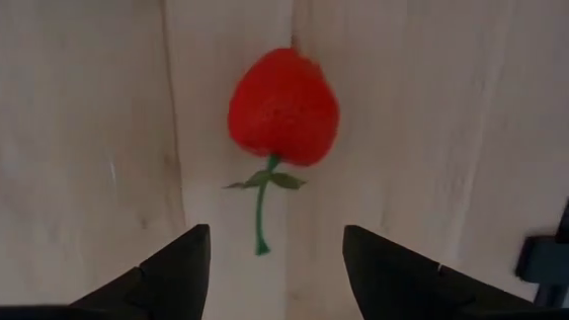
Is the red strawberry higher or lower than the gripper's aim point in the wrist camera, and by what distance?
up: 4.1 centimetres

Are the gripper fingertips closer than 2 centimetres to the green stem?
nope

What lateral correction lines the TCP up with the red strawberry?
right: 0.2 centimetres

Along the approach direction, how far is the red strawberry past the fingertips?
approx. 1.7 centimetres

